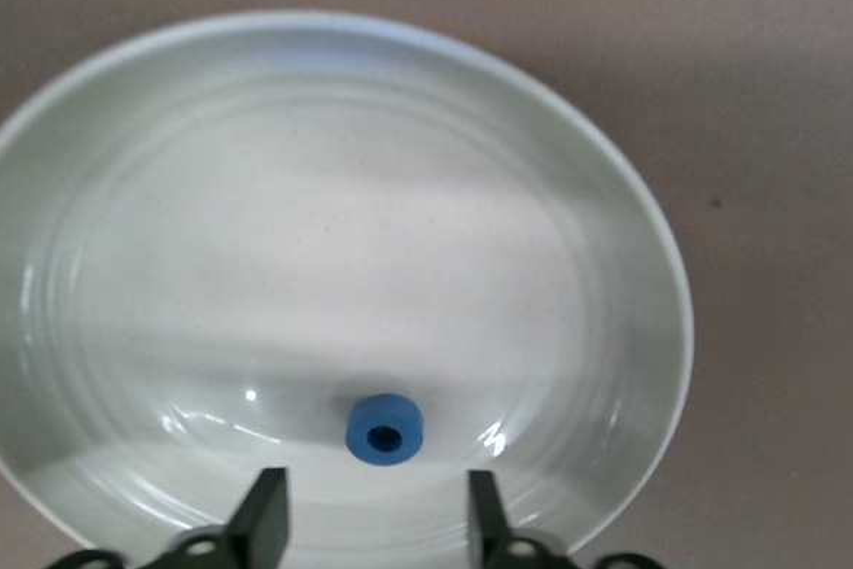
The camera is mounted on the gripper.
Taken left-right from the claw, the plate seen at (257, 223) is located 0.032 metres to the left.
Relative to the camera, the plate sits at a depth of 0.152 metres.
The TCP, moving up or down in the tool frame to center on the plate, needs to go 0.080 metres up.
